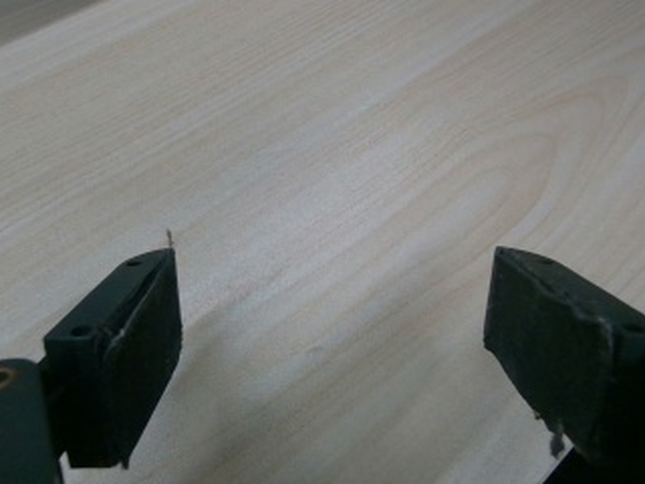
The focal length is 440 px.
Comparing how far the spot at pixel (69, 279) and the spot at pixel (130, 343) are from the camera, the nearer is the spot at pixel (130, 343).
In this image, the depth of the spot at pixel (369, 307) is roughly 12.3 centimeters.
Between the spot at pixel (144, 95) and the spot at pixel (508, 349), the nearer to the camera turns out to be the spot at pixel (508, 349).
